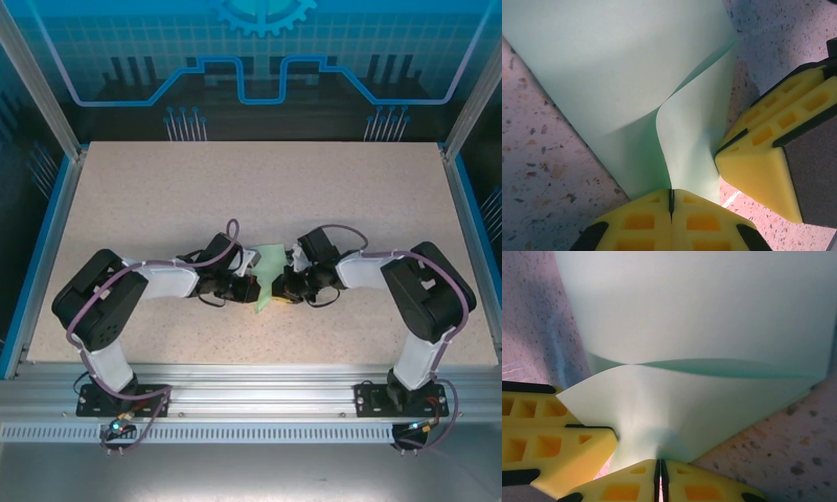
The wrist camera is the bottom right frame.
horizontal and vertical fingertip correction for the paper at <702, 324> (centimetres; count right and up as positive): [1.1, 6.1]
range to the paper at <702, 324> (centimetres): 5.9
